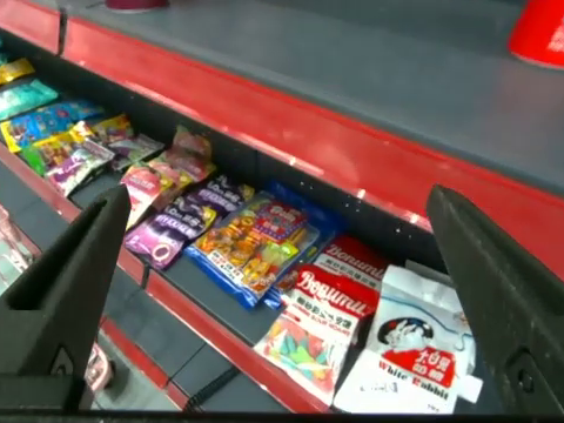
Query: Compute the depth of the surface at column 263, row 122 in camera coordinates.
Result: The camera is 269 mm from the surface at column 263, row 122.
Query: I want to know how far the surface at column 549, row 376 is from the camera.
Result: Around 77 mm.
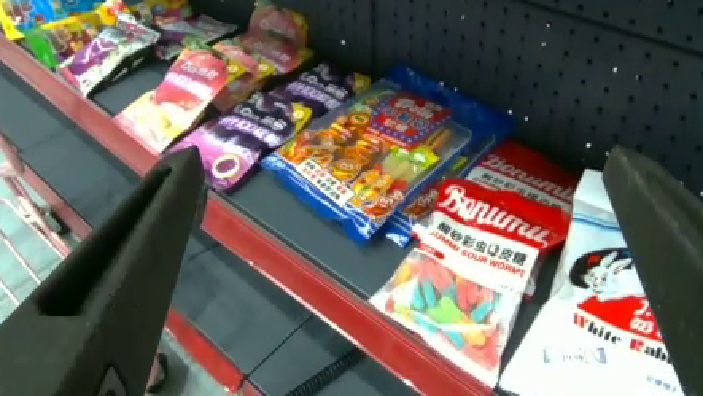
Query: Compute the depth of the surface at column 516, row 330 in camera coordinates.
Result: The camera is 451 mm from the surface at column 516, row 330.
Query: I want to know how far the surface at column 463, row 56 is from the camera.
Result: Around 624 mm.
